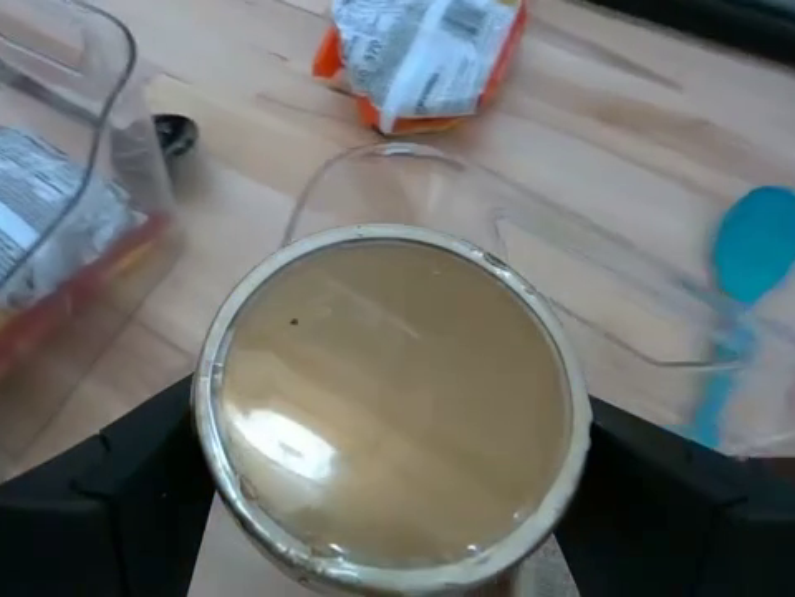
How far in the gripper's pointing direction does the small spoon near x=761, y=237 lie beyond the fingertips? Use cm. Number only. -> 15.1
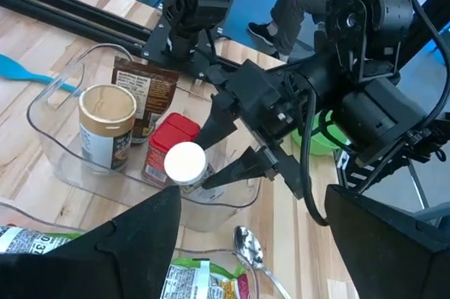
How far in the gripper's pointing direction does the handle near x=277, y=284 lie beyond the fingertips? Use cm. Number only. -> 18.7
